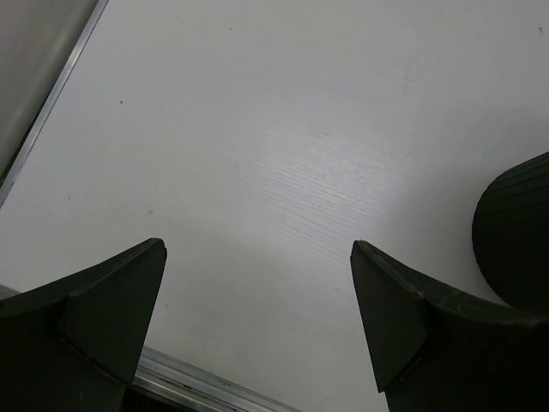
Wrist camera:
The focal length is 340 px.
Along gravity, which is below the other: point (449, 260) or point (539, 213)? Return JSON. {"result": "point (449, 260)"}
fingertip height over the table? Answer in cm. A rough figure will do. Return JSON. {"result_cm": 23}
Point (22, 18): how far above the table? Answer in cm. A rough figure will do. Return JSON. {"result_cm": 3}
